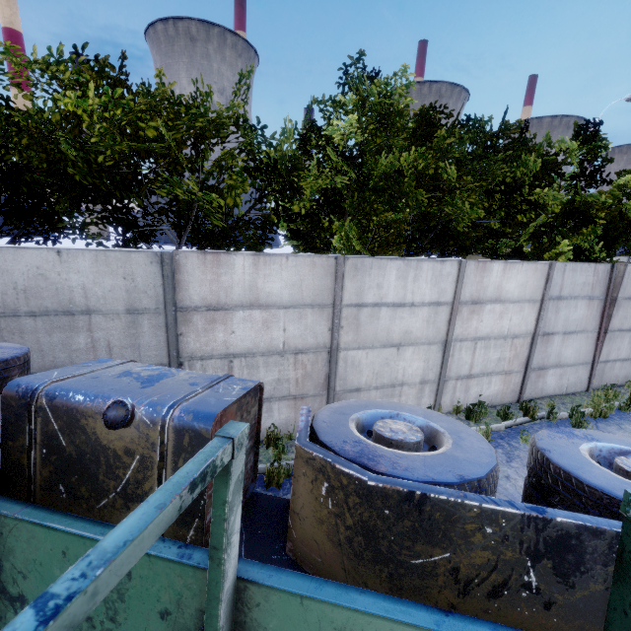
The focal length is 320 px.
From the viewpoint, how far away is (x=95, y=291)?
462 centimetres

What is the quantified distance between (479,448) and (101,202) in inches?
312

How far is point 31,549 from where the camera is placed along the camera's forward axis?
1620 mm

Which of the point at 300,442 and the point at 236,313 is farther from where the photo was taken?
the point at 236,313

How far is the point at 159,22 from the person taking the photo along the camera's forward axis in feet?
208

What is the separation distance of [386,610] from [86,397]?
1860 millimetres

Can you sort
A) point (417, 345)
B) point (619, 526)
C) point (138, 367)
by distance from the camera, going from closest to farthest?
point (619, 526) < point (138, 367) < point (417, 345)

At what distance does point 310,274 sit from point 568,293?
725 centimetres

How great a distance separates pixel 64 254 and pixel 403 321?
5.85 m

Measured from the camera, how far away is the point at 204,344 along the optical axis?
5.46 metres

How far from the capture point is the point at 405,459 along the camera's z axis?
186 cm

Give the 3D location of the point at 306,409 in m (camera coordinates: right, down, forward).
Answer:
(-0.07, 0.71, 2.38)

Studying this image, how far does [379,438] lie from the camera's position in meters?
2.20

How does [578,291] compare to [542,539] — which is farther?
[578,291]

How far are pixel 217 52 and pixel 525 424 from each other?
85.9m

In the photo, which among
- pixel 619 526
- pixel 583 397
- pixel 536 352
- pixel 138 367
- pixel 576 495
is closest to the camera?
pixel 619 526

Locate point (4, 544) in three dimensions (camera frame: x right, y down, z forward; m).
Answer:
(-1.63, 1.20, 1.65)

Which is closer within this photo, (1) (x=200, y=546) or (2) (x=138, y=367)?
(1) (x=200, y=546)

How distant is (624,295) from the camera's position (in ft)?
28.8

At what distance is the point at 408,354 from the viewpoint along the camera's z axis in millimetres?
6871

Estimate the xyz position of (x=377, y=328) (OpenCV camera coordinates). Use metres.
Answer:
(1.26, 0.27, 6.43)

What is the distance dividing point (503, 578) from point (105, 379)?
248cm

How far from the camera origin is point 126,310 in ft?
15.9
